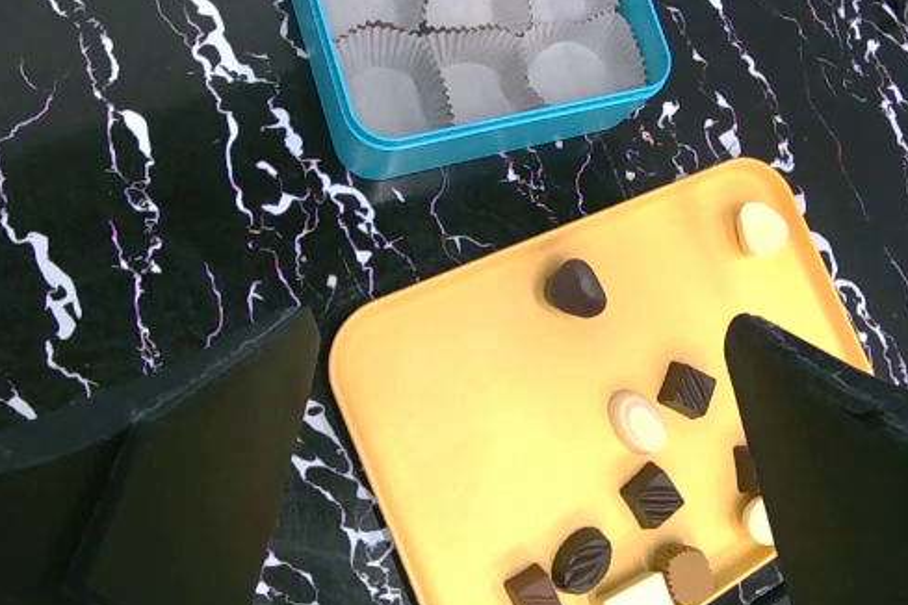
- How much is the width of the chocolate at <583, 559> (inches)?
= 1.3
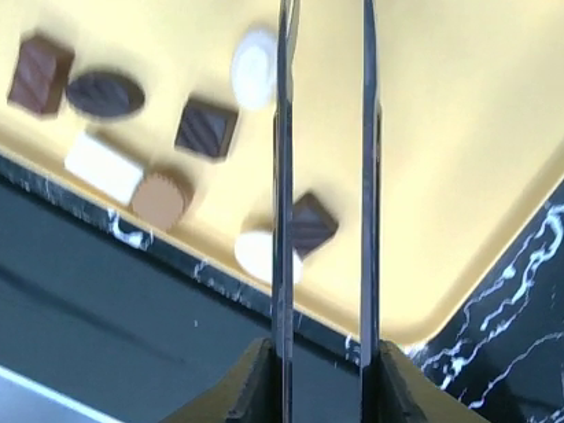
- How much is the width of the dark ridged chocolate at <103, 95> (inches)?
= 0.9
